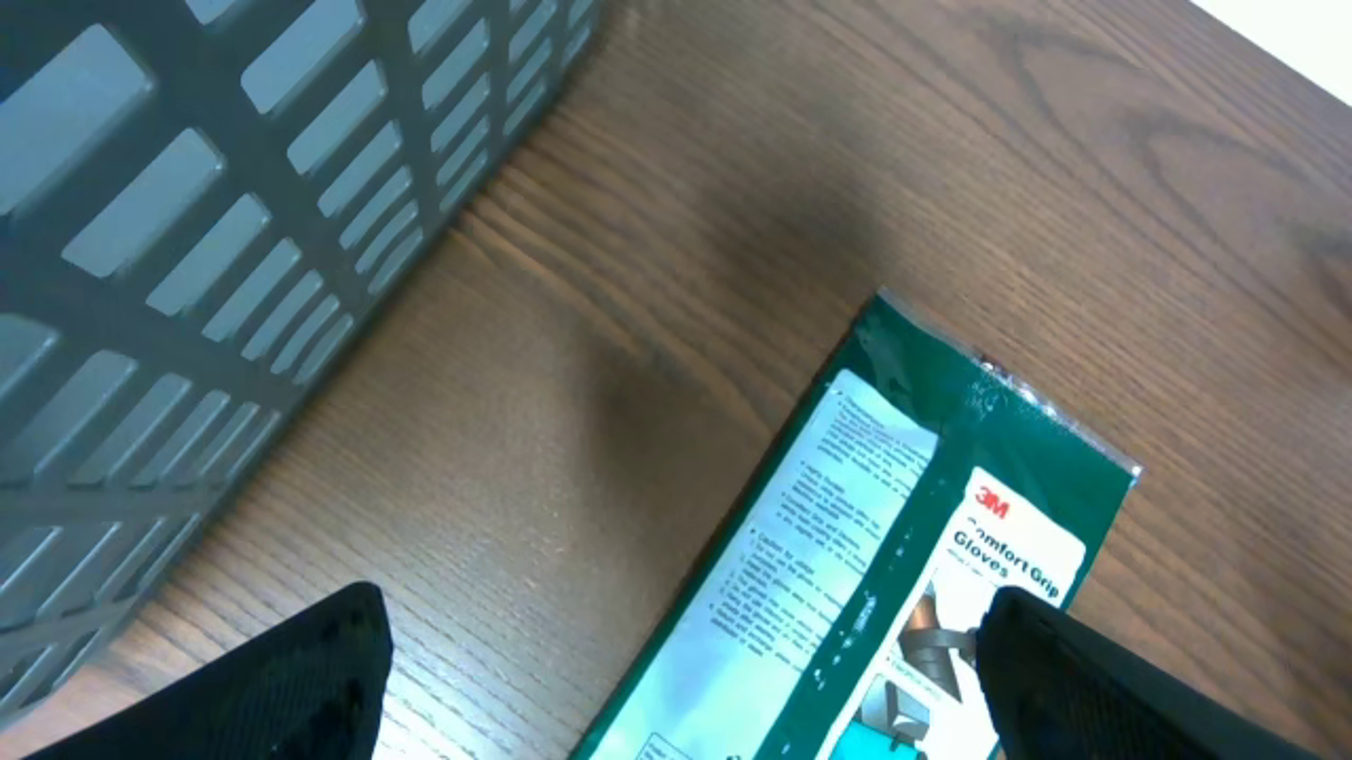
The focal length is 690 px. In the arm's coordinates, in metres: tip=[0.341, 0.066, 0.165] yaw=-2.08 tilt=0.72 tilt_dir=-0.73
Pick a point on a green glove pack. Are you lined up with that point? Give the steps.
Green glove pack: pixel (936, 495)
Spot straight below the gripper: (589, 578)
Gap right in the picture ≈ 0.138 m
Gap up in the picture ≈ 0.034 m
Picture right, in the arm's axes = (cos(yaw), sin(yaw)) = (cos(-2.08), sin(-2.08)) = (-0.487, -0.873)
Picture up, in the arm's axes = (-sin(yaw), cos(yaw)) = (0.873, -0.487)
Move = gap right × picture right + gap up × picture up = 0.138 × (-0.487, -0.873) + 0.034 × (0.873, -0.487) = (-0.038, -0.137) m
Target = tip + move = (0.341, 0.066) + (-0.038, -0.137) = (0.303, -0.071) m
Distance to move = √((-0.038)² + (-0.137)²) = 0.142 m
Lined up (within 0.02 m)? 0.142 ≥ 0.02, so no
